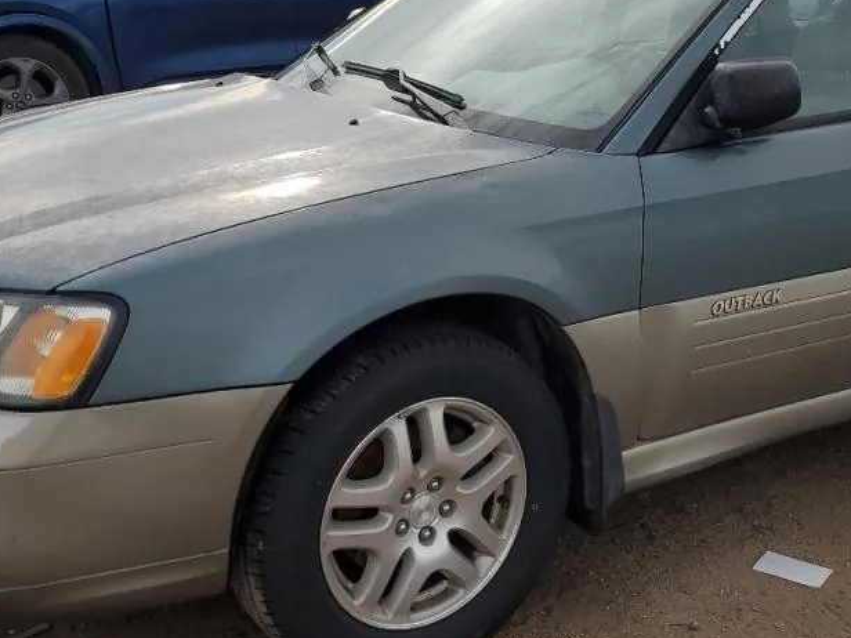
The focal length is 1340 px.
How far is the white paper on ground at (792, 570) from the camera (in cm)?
347.5
